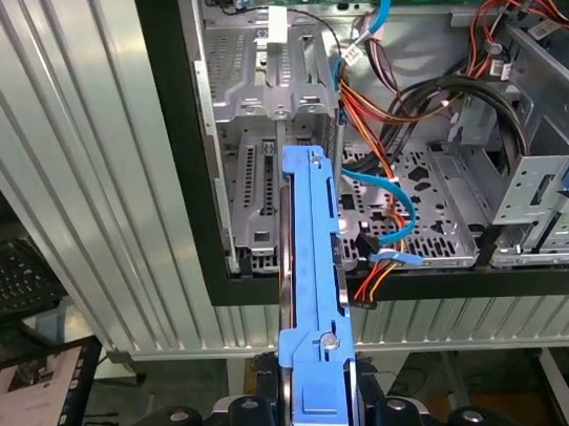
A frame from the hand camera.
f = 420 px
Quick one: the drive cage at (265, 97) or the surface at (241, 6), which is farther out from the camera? The surface at (241, 6)
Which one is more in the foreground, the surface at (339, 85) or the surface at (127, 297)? The surface at (339, 85)
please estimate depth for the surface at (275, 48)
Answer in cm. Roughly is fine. 31 centimetres
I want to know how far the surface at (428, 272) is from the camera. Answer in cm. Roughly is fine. 33 centimetres
